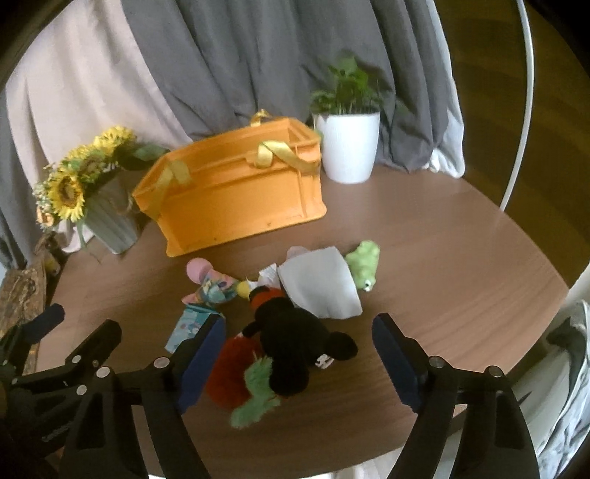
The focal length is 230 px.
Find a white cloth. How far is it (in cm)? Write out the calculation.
Position in the image: (316, 280)
Edge pixels: (307, 252), (329, 317)
Span in the image = √((329 - 307)² + (317 - 252)²) = 69 px
Actual span ≈ 7.3 cm
Distance from the camera = focal length × actual span / span in the image = 230 × 7.3 / 69 = 24.3 cm
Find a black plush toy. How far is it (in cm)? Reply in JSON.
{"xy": [294, 336], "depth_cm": 19.0}
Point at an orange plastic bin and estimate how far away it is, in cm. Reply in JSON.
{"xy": [230, 198], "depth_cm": 31.9}
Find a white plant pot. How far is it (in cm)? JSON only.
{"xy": [351, 137], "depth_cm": 37.5}
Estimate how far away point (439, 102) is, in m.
0.346
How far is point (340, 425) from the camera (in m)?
0.170
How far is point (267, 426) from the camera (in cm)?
17.5
